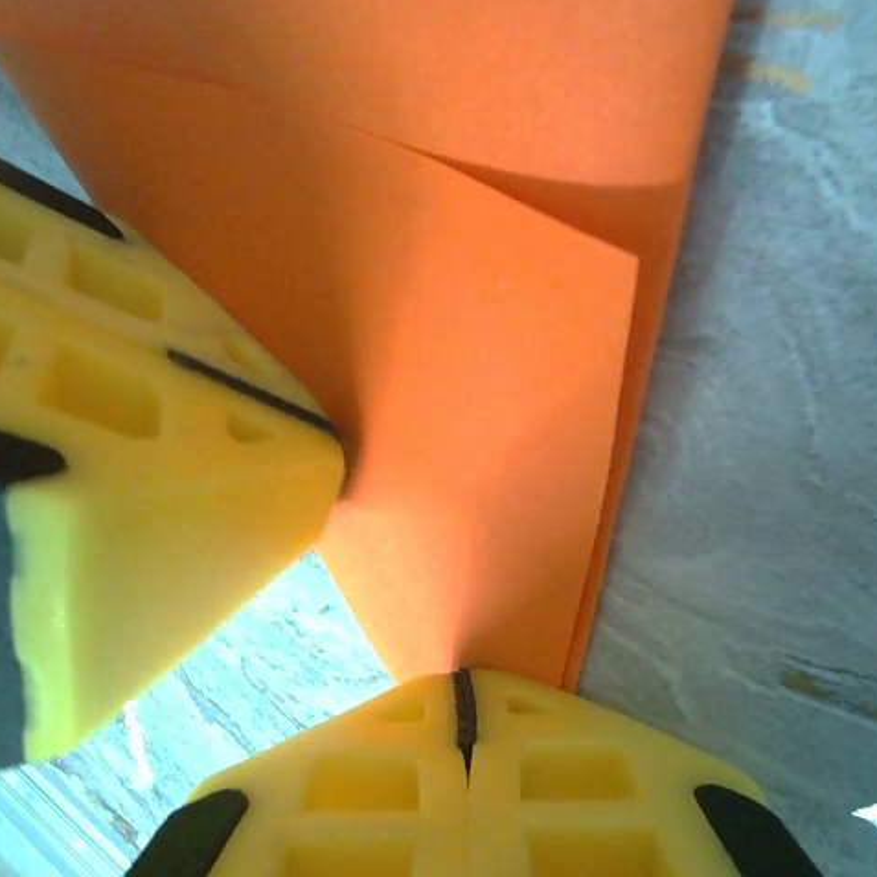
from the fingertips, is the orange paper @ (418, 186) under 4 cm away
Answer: No.
